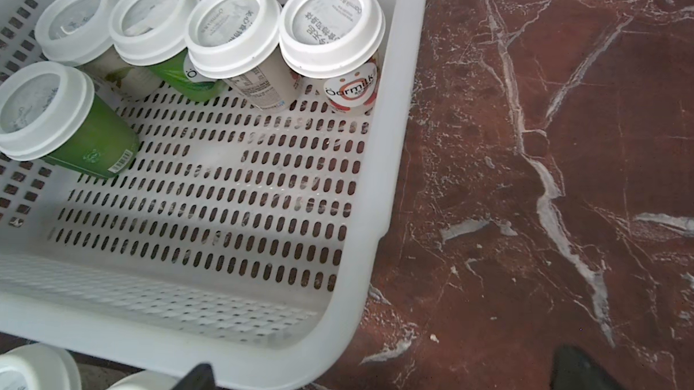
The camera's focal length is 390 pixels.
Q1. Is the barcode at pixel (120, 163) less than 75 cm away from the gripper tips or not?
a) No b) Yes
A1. b

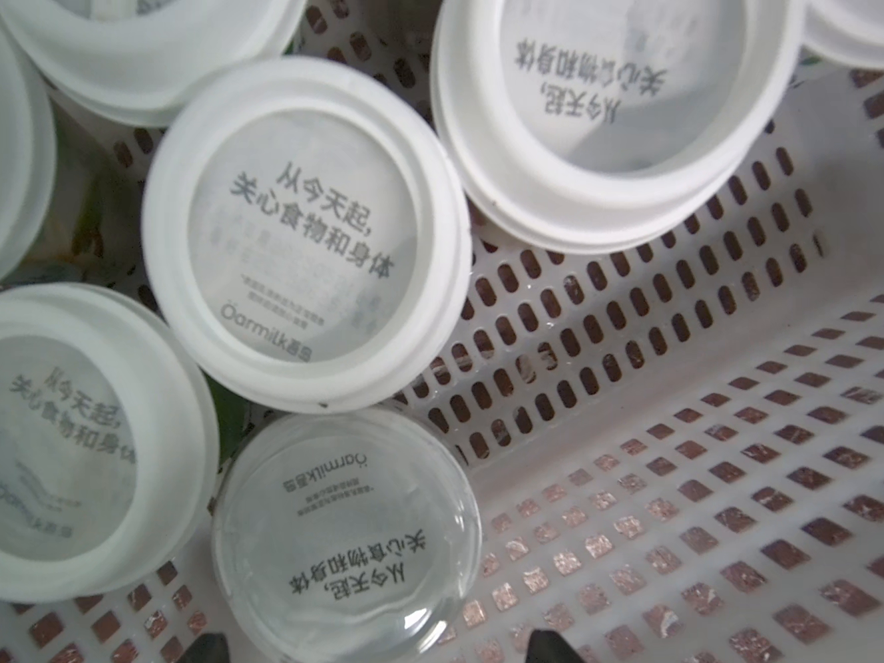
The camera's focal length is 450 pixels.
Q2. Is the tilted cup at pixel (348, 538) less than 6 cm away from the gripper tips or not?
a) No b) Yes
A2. b

